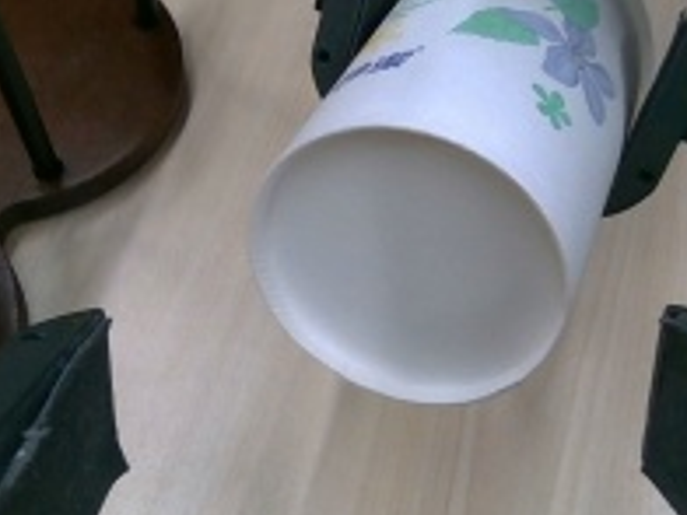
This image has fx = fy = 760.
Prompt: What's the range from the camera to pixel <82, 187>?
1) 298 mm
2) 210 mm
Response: 2) 210 mm

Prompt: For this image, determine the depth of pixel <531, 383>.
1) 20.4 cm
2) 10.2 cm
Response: 1) 20.4 cm

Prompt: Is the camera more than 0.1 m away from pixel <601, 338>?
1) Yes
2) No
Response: 1) Yes

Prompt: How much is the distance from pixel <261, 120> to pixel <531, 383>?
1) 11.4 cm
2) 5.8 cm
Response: 1) 11.4 cm

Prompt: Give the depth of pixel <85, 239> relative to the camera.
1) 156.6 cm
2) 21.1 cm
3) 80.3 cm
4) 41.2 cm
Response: 2) 21.1 cm

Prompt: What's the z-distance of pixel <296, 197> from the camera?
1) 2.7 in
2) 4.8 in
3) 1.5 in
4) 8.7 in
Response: 2) 4.8 in

